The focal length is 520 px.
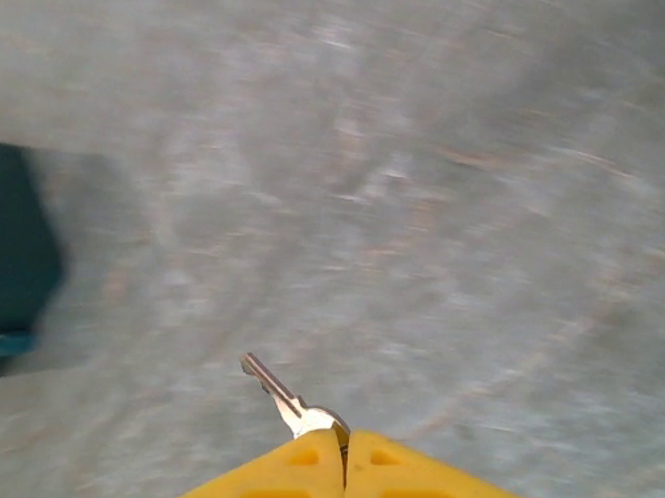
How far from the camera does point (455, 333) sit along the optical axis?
0.192 meters

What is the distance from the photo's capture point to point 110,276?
0.334m

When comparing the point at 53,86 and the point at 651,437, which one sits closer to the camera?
the point at 651,437

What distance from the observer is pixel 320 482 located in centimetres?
7.2

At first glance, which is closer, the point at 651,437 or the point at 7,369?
the point at 651,437

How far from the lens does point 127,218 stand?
0.323m

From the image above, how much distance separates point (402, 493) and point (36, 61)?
43.5 cm

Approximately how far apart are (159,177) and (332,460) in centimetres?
25.6

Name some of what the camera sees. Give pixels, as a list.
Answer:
- key (278, 398)

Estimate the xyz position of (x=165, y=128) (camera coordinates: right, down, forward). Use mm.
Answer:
(-95, -69, 299)

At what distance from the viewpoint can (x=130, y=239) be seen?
0.321m

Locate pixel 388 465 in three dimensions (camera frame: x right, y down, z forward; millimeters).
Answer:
(8, 32, 76)

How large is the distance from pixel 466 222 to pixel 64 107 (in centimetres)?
31.2

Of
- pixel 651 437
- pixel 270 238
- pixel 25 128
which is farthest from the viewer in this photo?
pixel 25 128

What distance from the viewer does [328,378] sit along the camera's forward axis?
22.8 cm

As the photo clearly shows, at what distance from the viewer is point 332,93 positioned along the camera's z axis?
0.227 meters

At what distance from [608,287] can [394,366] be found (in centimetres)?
8.6

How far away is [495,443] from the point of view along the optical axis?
0.599ft
